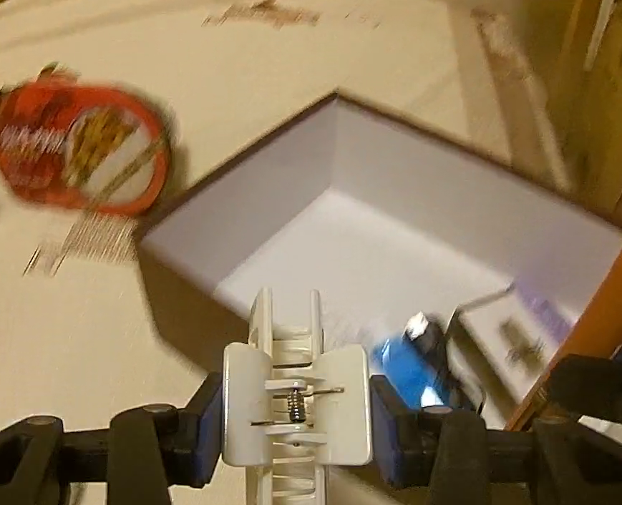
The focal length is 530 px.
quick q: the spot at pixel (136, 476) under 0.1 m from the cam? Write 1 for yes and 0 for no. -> 1
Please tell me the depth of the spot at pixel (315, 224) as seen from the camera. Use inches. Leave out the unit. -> 20.5
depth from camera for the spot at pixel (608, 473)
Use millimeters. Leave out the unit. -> 75
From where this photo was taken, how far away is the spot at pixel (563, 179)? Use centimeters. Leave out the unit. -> 59.5
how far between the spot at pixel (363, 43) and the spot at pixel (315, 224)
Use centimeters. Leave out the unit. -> 44.6
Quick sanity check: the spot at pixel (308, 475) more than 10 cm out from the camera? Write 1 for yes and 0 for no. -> 1
